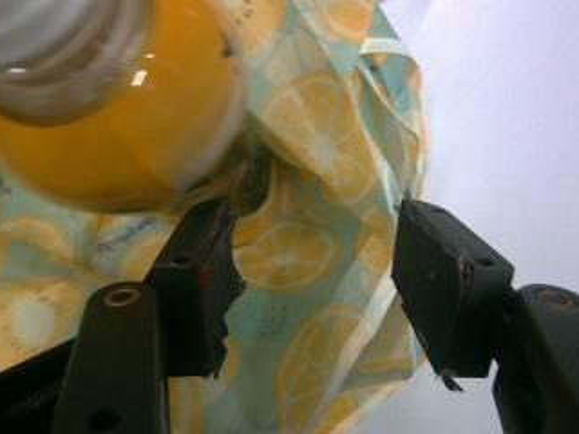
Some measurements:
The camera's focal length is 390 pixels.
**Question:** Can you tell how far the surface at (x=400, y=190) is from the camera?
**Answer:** 161 mm or so.

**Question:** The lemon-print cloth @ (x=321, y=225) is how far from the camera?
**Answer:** That's 169 mm.

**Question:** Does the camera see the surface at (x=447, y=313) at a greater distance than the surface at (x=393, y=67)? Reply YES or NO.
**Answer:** NO

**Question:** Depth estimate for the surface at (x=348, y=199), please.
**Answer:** Its depth is about 150 mm.

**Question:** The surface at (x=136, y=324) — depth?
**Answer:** Maybe 62 mm.

